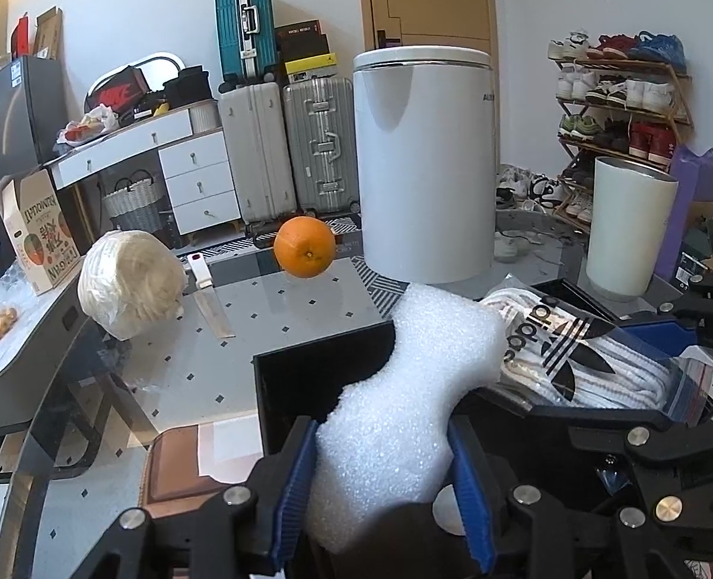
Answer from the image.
**Find the cream tumbler. Give the pixel, then the depth in centimeters.**
[629, 228], 25.0 cm

**Along the viewing direction, how far away is the orange? (in centimeters)**
35.0 cm.

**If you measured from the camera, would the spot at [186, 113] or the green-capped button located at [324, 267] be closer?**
The camera can't see the green-capped button from here.

